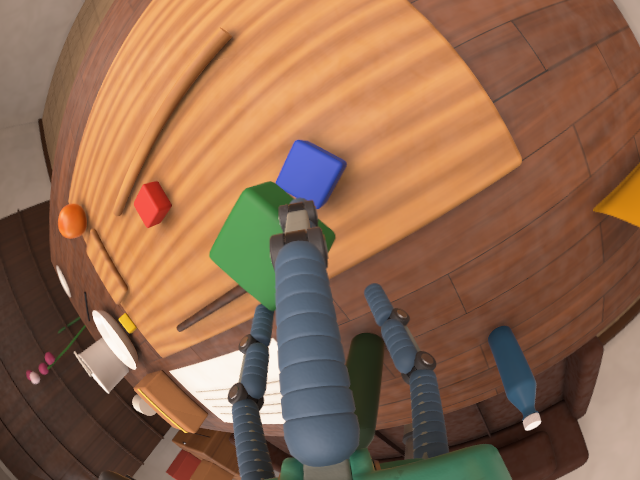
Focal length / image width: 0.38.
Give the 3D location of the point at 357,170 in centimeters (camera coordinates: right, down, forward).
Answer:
(5.2, -9.7, 32.7)

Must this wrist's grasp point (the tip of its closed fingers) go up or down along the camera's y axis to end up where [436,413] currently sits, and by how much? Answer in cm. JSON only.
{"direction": "down", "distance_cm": 5.0}

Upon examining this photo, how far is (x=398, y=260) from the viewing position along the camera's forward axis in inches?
15.02

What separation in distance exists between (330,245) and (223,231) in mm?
78

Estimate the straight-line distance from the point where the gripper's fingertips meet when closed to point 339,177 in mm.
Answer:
192

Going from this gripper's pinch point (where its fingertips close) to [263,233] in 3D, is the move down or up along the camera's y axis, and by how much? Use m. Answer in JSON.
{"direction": "up", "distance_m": 0.034}

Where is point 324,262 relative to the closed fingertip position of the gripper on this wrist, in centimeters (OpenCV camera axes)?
(0.6, -2.3, -10.0)

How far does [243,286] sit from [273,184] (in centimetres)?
8.2

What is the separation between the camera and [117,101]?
39.3 cm

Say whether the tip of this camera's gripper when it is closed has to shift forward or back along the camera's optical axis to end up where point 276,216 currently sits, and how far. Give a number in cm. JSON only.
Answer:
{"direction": "back", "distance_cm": 2.1}

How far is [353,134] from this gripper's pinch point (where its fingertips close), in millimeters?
228

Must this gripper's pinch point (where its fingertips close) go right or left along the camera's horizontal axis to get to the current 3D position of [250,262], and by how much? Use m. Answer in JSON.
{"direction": "left", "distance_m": 0.045}

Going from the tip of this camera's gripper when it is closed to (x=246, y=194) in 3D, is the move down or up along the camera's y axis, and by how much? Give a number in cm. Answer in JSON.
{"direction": "up", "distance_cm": 6.0}

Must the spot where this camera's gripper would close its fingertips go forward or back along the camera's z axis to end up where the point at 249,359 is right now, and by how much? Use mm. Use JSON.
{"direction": "back", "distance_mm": 38}

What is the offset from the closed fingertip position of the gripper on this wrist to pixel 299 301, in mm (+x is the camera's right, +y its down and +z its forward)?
(-1, -15, -116)

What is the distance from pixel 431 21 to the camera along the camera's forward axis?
0.760ft

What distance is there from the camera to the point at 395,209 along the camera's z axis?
33.2 cm

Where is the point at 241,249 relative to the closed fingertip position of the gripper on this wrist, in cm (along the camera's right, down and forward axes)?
(-5.1, -2.3, -0.7)

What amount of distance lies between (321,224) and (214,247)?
0.275ft

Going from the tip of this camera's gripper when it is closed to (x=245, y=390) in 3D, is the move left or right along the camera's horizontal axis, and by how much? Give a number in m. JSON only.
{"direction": "left", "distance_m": 0.038}
